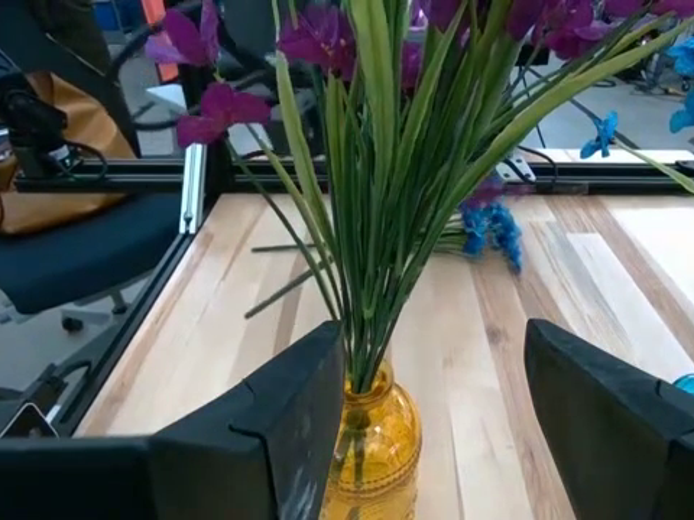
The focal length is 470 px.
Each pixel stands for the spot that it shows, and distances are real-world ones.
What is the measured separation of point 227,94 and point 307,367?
4.81 inches

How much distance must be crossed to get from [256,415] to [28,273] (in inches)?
46.50

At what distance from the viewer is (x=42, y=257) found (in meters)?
1.071

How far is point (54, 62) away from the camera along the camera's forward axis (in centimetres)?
125.8

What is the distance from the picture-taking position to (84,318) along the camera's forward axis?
1.527 meters

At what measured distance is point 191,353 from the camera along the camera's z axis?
42.1 cm

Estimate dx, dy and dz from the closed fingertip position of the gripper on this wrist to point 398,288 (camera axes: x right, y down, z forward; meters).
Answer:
(0.000, -0.008, 0.086)

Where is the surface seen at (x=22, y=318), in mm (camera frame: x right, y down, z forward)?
(-715, 130, 1099)

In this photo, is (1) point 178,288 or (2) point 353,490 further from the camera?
(1) point 178,288

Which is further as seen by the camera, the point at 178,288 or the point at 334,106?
the point at 178,288

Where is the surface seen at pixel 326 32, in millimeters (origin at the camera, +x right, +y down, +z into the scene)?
(-7, -75, 156)

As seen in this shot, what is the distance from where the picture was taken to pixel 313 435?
0.259ft

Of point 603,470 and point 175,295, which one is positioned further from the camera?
point 175,295

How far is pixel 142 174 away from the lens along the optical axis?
2.296 ft

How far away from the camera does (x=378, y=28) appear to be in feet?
0.466

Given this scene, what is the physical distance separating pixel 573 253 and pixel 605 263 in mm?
36

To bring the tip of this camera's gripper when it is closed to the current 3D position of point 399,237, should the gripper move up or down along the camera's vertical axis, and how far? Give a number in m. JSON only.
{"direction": "up", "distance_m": 0.028}

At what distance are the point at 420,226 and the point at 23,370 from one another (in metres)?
1.589

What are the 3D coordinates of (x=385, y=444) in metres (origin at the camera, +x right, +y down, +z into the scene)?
(0.019, 0.090, 0.226)

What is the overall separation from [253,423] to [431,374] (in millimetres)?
341

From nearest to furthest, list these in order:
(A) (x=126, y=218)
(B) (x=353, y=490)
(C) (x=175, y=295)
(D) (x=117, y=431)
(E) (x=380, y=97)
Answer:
(E) (x=380, y=97), (B) (x=353, y=490), (D) (x=117, y=431), (C) (x=175, y=295), (A) (x=126, y=218)

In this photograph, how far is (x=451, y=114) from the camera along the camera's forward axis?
15.2 cm

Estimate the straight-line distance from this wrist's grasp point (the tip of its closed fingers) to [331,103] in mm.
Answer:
101

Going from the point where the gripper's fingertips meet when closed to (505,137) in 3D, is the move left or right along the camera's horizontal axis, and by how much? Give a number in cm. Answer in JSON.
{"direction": "right", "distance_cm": 3.2}

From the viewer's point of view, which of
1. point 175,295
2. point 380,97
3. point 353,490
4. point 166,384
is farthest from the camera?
point 175,295

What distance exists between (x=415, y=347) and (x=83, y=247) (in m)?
0.955

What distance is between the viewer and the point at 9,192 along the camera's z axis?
109.6 cm
